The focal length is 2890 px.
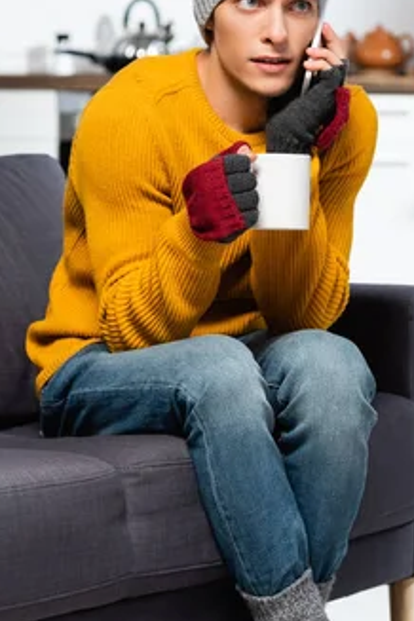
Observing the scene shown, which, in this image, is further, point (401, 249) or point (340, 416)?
point (401, 249)

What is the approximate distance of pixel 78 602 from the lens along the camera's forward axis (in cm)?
327

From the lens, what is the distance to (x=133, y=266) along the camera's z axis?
3.60 m

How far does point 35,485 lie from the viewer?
3184 millimetres

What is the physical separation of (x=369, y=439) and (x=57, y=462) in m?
0.63

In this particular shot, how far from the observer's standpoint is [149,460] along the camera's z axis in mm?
3393

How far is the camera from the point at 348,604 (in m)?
4.81

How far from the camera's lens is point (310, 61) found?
371cm

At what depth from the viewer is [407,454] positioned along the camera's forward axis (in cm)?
396

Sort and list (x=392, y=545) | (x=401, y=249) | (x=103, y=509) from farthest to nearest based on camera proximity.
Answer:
(x=401, y=249), (x=392, y=545), (x=103, y=509)

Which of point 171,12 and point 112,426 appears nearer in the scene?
point 112,426

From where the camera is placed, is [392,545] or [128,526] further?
[392,545]

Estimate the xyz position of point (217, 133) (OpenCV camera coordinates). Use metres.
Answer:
(0.01, -0.23, 3.73)

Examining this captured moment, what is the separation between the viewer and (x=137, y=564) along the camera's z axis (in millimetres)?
3350

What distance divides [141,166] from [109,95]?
0.46 feet

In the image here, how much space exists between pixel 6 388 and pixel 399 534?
0.59 metres

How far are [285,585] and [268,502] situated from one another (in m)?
0.11

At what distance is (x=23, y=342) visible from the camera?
13.5ft

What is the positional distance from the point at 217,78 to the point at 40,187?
708 mm

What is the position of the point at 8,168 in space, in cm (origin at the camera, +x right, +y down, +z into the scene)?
(-30, -22, 444)

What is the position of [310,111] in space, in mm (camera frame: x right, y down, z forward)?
(132, -254, 3675)

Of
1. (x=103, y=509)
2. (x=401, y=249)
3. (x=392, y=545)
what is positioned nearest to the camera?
(x=103, y=509)

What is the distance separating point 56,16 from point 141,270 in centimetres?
509
